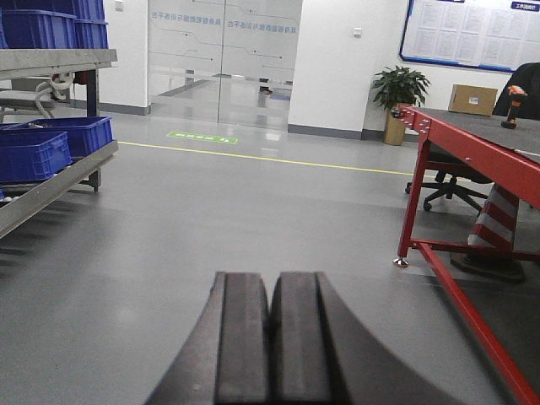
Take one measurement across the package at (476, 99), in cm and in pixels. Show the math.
Physical size ~ 23.5 cm
Opposite edges: (451, 97), (494, 102)
Size in pixels = sqrt((494 - 451)**2 + (102 - 97)**2) = 43 px
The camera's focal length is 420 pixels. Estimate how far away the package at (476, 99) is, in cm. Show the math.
Distance = focal length * physical size / size in pixels = 420 * 23.5 / 43 = 229.5 cm
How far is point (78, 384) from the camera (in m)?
1.27
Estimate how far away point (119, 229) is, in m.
2.28
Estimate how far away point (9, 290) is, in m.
1.67
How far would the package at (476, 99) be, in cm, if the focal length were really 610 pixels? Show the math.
Distance = focal length * physical size / size in pixels = 610 * 23.5 / 43 = 333.4 cm
